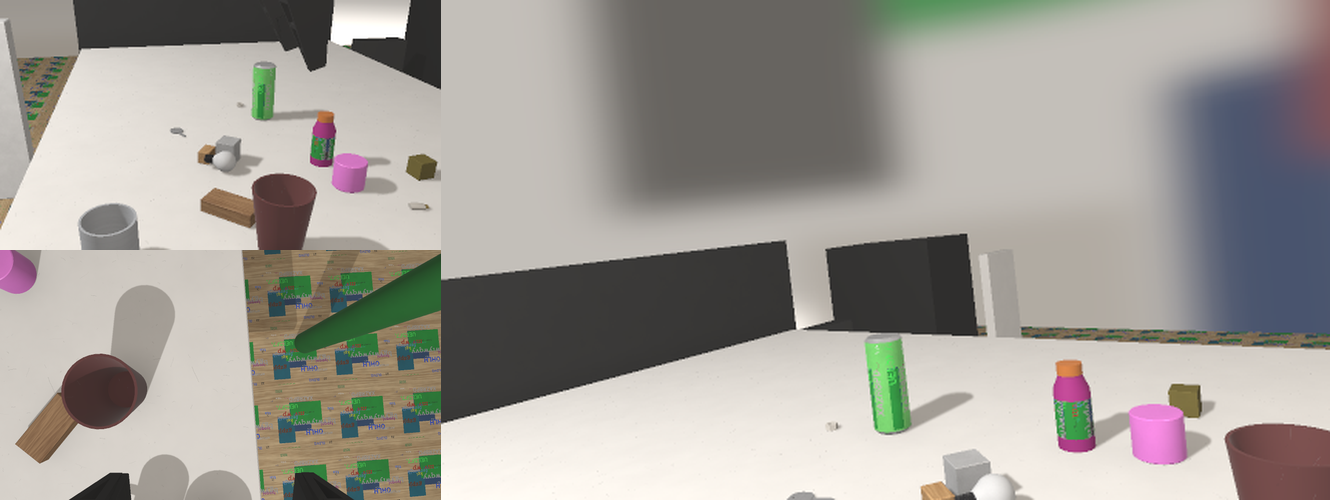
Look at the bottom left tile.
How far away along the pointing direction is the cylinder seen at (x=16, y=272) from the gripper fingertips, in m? Looks like 0.303 meters.
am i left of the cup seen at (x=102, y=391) No.
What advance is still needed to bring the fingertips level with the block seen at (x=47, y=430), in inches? Around 9.9 inches to go.
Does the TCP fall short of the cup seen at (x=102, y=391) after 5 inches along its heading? Yes.
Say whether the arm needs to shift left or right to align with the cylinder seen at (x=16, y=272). From what I can see, left.
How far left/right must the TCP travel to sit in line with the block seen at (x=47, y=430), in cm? About 22.4 centimeters to the left.
